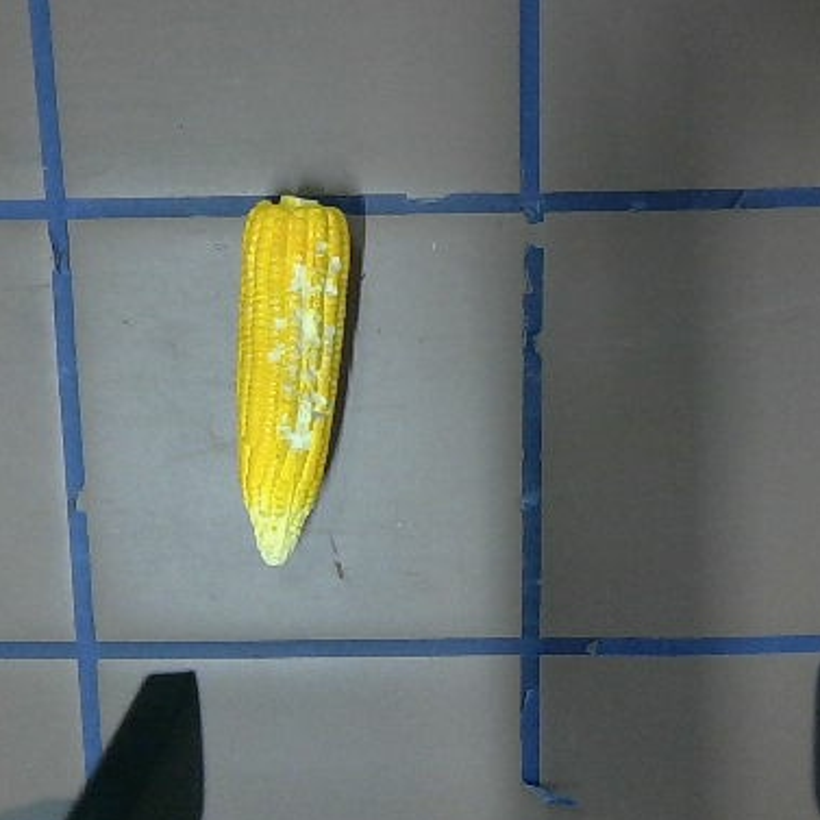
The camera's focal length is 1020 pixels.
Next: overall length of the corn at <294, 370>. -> About 182 mm.
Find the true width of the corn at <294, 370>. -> About 49 mm.
